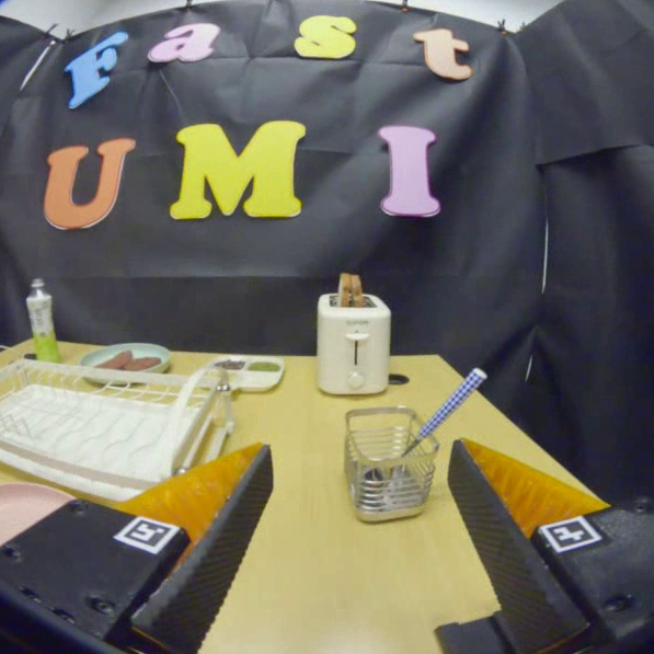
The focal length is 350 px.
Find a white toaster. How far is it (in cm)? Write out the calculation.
Position in the image: (356, 325)
Edges: (317, 343), (389, 343)
Size in the image = 389 - 317 = 72 px
Physical size: about 11.9 cm
Distance = focal length * physical size / size in the image = 350 * 11.9 / 72 = 57.8 cm
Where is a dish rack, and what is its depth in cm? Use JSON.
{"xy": [103, 429], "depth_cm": 34.5}
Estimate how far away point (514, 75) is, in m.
0.850
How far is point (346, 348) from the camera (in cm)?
57.2
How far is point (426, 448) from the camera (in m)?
0.295
